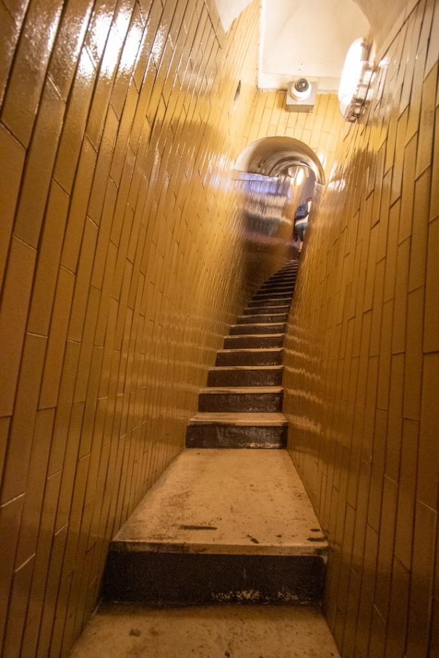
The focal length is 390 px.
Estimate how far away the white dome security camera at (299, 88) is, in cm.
360.0
